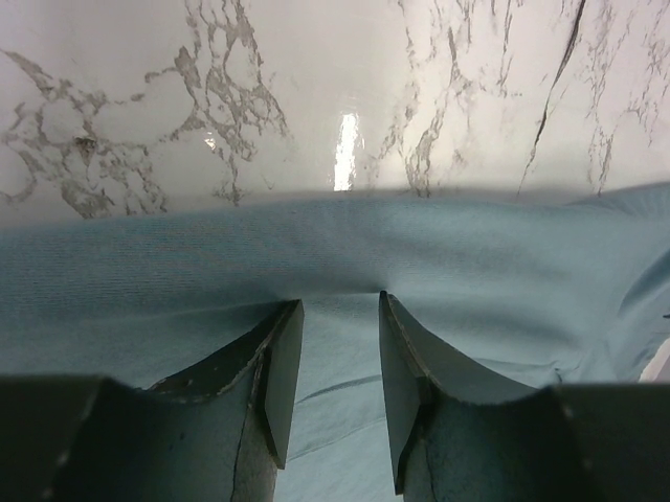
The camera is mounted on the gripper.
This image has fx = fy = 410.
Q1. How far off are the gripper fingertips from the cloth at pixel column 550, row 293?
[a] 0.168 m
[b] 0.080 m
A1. [a]

